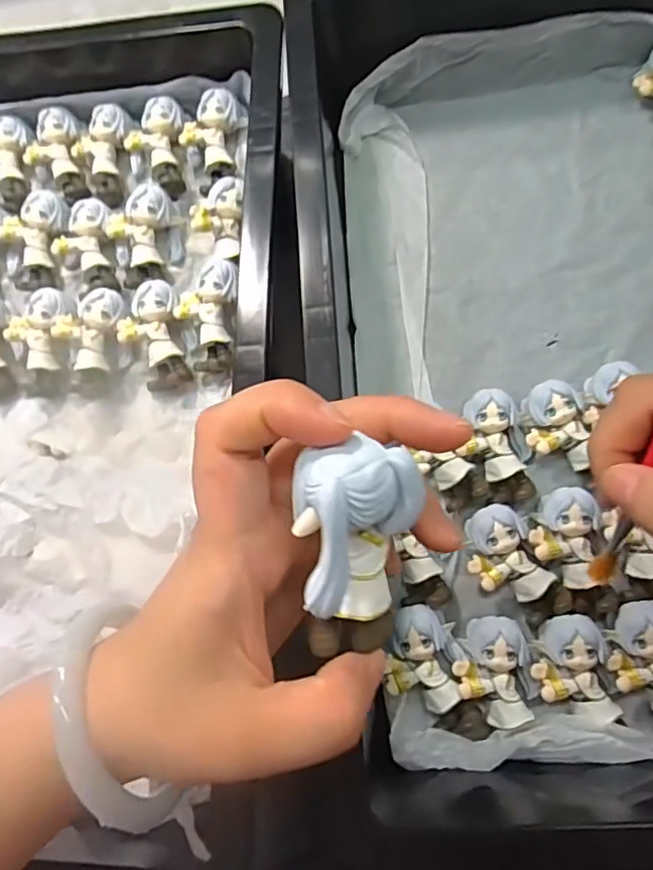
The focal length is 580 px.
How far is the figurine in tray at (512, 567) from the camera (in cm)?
29.7
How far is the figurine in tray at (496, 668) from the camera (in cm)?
28.7
